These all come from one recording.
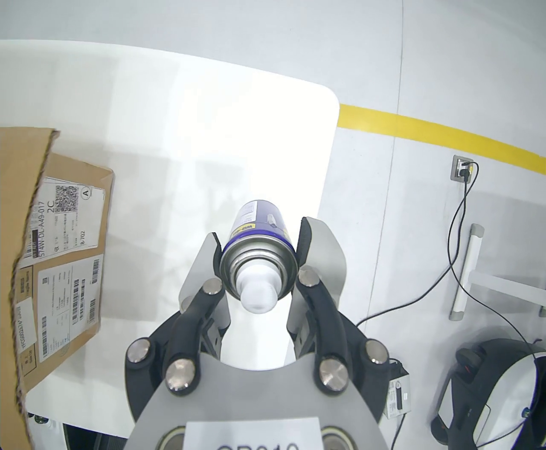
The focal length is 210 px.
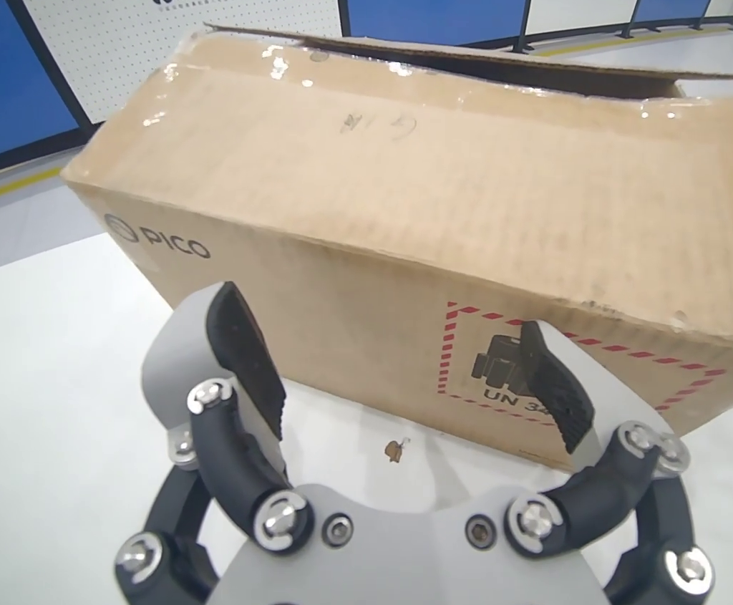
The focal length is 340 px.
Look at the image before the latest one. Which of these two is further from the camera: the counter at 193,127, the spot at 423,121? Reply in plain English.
The spot at 423,121 lies farther out.

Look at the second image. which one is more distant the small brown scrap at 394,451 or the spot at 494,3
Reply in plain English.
The spot at 494,3, I'd say.

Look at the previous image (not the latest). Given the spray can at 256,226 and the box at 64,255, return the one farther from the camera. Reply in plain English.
The box is further.

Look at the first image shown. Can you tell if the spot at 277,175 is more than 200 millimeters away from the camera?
yes

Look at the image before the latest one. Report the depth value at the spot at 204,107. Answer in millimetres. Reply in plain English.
It's about 266 millimeters away.

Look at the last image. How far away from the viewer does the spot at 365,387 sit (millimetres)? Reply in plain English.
223 millimeters, roughly.

